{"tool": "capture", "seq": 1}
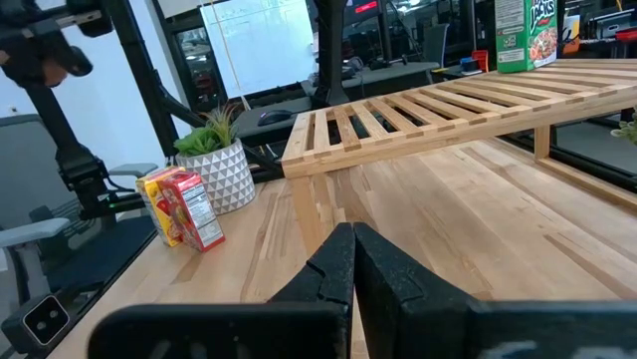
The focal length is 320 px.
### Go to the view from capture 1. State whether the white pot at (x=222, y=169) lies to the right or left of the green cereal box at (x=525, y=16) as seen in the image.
Left.

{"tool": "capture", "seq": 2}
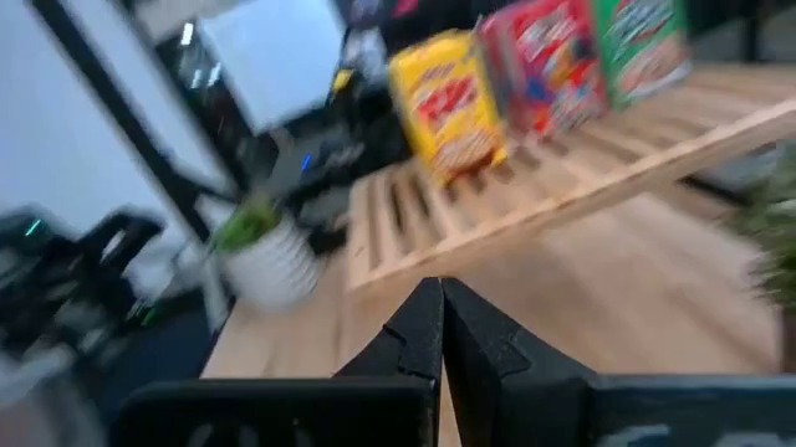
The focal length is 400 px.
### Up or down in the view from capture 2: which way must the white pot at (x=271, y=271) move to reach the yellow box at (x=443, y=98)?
Up.

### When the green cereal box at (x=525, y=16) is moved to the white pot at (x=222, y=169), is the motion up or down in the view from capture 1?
Down.

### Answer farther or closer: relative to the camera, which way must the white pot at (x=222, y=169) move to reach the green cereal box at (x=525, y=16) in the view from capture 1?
Closer.

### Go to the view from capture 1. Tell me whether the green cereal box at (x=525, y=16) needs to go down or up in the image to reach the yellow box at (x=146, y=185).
Down.

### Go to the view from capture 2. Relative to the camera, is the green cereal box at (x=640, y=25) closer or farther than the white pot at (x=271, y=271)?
Closer.

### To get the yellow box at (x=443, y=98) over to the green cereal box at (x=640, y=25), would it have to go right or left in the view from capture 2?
Right.

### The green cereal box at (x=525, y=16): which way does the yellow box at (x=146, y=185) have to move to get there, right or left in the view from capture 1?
Right.

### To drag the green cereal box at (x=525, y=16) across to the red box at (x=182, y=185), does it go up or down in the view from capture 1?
Down.

